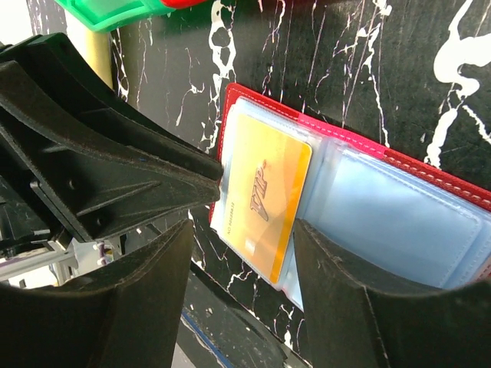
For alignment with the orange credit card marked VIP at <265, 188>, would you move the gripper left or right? right
